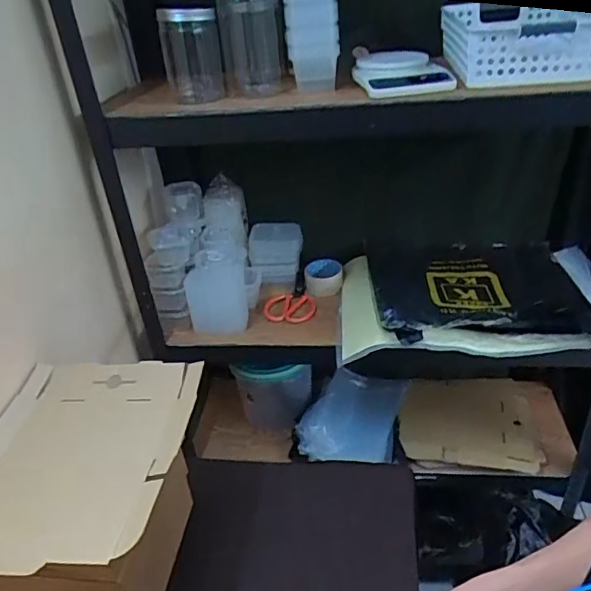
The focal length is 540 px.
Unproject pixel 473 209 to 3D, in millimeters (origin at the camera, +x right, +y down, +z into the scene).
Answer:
(386, -186, 1167)

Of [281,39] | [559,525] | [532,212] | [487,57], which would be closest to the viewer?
[487,57]

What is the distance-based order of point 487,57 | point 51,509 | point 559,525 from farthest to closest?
point 559,525 → point 487,57 → point 51,509

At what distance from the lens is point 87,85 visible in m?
0.899

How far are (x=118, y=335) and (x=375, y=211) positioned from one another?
60.6cm

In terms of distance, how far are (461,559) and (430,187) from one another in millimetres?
959

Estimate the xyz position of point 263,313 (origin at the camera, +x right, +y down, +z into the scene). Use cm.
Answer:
(-6.6, 3.8, 113.0)

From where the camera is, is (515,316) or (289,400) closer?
(515,316)

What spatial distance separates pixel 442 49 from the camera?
98.3cm

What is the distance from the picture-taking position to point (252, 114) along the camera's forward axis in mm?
818

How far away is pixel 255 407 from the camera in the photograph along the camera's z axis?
1.309 m

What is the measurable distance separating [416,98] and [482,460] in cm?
80.0

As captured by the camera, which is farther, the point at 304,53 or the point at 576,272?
the point at 576,272

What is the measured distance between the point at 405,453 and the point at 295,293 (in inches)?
17.10

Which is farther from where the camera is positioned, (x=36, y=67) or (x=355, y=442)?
(x=355, y=442)

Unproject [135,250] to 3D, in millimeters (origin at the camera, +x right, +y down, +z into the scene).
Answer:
(-302, -85, 1013)

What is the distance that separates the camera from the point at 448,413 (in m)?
1.291

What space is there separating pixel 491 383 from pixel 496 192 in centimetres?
51.7

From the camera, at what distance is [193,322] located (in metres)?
1.097

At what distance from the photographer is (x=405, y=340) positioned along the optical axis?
3.127 ft

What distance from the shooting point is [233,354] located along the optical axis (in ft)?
3.612

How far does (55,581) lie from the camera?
61.4 centimetres

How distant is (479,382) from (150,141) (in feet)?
3.348
